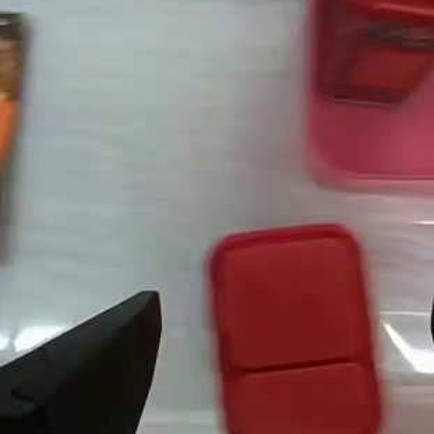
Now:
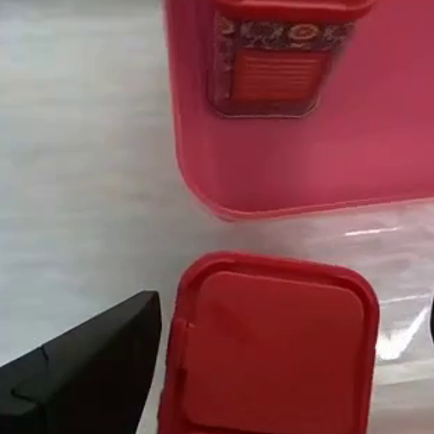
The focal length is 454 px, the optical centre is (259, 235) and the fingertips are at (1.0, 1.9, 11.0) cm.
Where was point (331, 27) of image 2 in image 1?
out of view
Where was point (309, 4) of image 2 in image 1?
[430, 11]
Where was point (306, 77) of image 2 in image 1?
[411, 72]
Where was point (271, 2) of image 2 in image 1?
[401, 6]
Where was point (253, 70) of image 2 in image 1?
[370, 62]
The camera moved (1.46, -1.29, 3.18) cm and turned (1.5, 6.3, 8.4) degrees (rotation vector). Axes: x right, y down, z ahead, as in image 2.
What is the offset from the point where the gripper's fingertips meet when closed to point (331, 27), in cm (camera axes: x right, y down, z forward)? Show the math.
Match in image 1: out of view, so can't triangulate
Depth: about 11.9 cm
Right of the camera = (x - centre x) * depth / focal length = (331 - 259) * 11.9 / 454 = 1.9 cm
Down from the camera = (y - centre y) * depth / focal length = (27 - 235) * 11.9 / 454 = -5.5 cm
Offset = (right, down, depth) - fingertips = (1.9, -5.5, 11.9) - (1.0, 1.9, 11.0) = (0.9, -7.4, 0.9) cm
Would the fingertips close on that exact spot? no
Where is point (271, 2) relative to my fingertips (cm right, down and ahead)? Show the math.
Match in image 1: (401, 6)
Lens distortion: small
Corrected for the turn = (401, 6) rotated by (-1.5, -6.3, -8.4) degrees = (314, 12)
Disparity in x = 314 - 271 = 43 px
Pixels from centre = 314 - 259 = 55 px
Depth = (focal length * move right - pixels from centre * move ahead) / disparity = (454 * 1.46 - 55 * 3.18) / 43 = (662.84 - 174.9) / 43 = 487.94 / 43 = 11.3 cm
Right of the camera = (x - centre x) * depth / focal length = (271 - 259) * 11.3 / 454 = 0.3 cm
Down from the camera = (y - centre y) * depth / focal length = (2 - 235) * 11.3 / 454 = -5.8 cm
Offset = (right, down, depth) - fingertips = (0.3, -5.8, 11.3) - (1.0, 1.9, 11.0) = (-0.7, -7.7, 0.3) cm
Would the fingertips close on that exact spot? no
